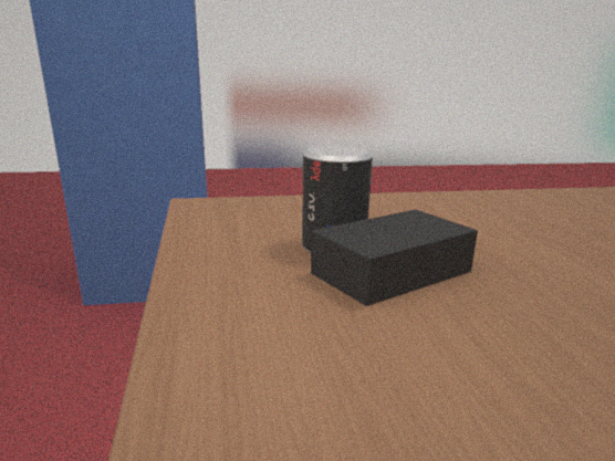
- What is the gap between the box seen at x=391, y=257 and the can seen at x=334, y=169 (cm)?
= 1.0
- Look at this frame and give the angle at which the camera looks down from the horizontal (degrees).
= 19
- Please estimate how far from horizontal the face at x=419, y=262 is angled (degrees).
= 90
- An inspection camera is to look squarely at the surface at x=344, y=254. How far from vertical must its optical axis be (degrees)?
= 89
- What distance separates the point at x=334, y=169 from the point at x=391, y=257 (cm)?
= 12.0
